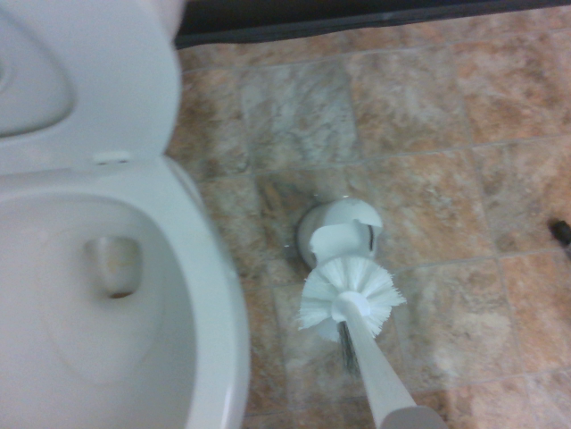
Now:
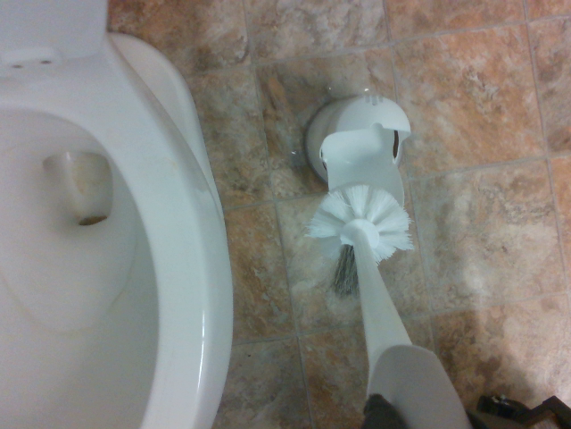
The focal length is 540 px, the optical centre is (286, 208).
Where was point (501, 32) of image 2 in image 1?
[451, 155]
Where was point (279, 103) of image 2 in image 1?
[274, 205]
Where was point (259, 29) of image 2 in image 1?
[259, 147]
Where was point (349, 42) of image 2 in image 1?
[330, 159]
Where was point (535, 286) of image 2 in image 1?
[495, 367]
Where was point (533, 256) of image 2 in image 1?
[491, 341]
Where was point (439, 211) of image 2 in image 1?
[409, 299]
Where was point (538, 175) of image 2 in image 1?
[490, 270]
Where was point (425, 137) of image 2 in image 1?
[395, 236]
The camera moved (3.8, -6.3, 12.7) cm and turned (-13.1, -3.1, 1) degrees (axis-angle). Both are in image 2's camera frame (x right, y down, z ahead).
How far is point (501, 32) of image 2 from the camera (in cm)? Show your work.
In image 1: (451, 155)
Lens distortion: small
With the camera's turn undone = (451, 155) rotated by (13.1, 3.1, -1) degrees = (491, 19)
Disparity in y = 19 - 32 = -13 px
Pixels from centre = 19 - 208 = -189 px
Depth = (focal length · move down - pixels from centre · move ahead) / disparity = (540 · (-6.3) - (-189) · 12.7) / (-13) = (-3402 - (-2400.3)) / (-13) = -1001.7 / (-13) = 77.1 cm
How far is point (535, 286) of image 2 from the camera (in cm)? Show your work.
In image 1: (495, 367)
Lens distortion: small
With the camera's turn undone = (495, 367) rotated by (13.1, 3.1, -1) degrees = (522, 237)
Disparity in y = 237 - 286 = -49 px
Pixels from centre = 237 - 208 = 29 px
Depth = (focal length · move down - pixels from centre · move ahead) / disparity = (540 · (-6.3) - 29 · 12.7) / (-49) = (-3402 - 368.3) / (-49) = -3770.3 / (-49) = 76.9 cm
